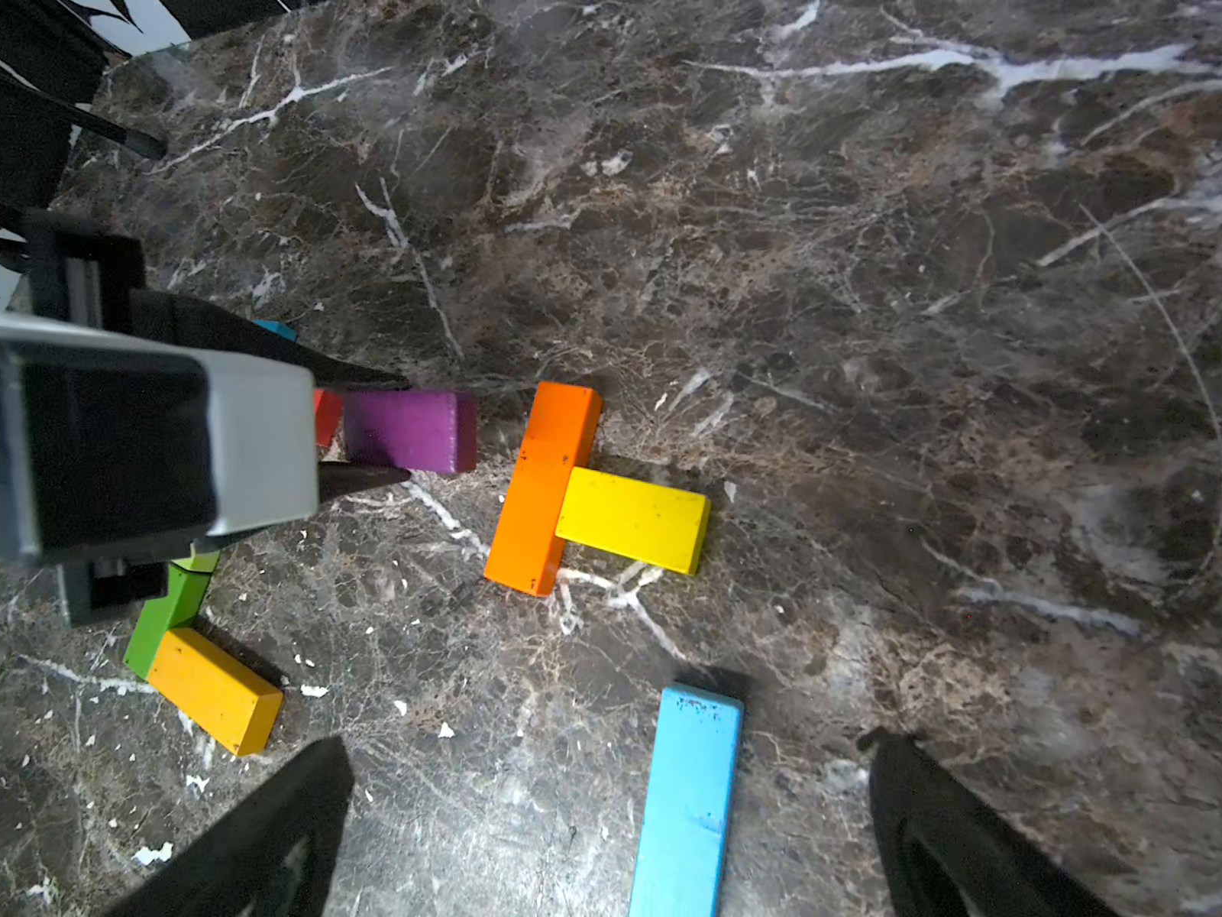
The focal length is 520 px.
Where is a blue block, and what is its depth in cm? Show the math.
Pixel: (690, 793)
Edge pixels: (645, 798), (730, 810)
Span in pixels = sqrt((730 - 645)^2 + (810 - 798)^2) = 86 px
Physical span: about 3.0 cm
Depth = focal length * physical span / span in pixels = 520 * 3.0 / 86 = 18.1 cm
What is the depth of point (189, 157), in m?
0.450
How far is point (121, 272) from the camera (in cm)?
14.2
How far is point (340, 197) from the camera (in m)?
0.357
